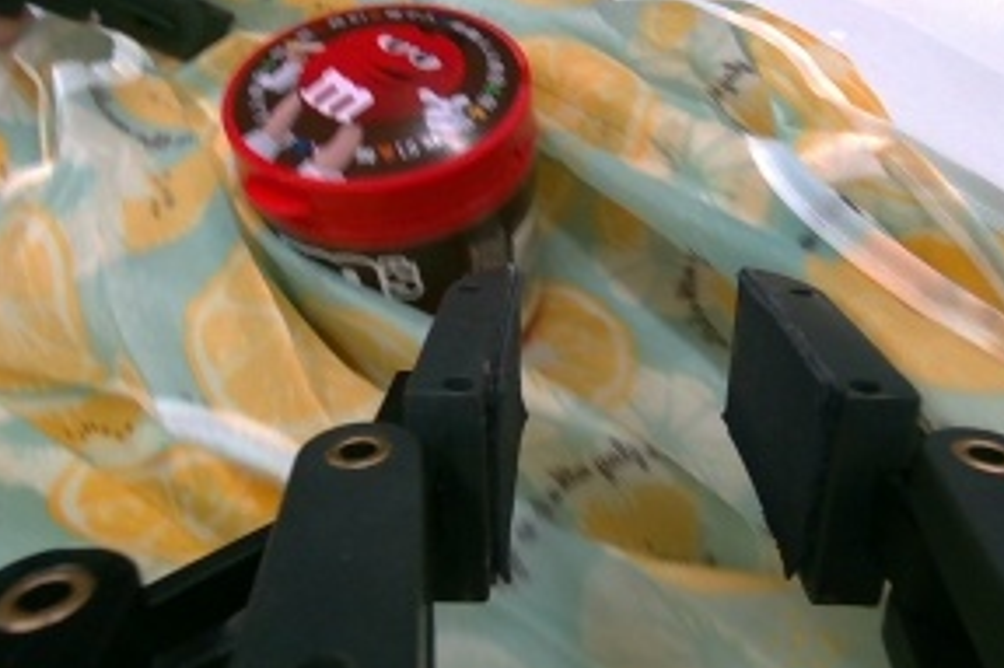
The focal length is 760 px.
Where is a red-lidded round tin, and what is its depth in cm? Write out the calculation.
Location: (379, 127)
Opposite edges: (239, 157), (529, 157)
Size in pixels = 529 - 239 = 290 px
True size ≈ 5.7 cm
Depth = focal length × true size / size in pixels = 760 × 5.7 / 290 = 14.9 cm
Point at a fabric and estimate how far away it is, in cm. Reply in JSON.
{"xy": [148, 351], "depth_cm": 17.0}
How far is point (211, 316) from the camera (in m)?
0.17
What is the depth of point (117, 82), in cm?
22.7
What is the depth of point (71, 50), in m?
0.23
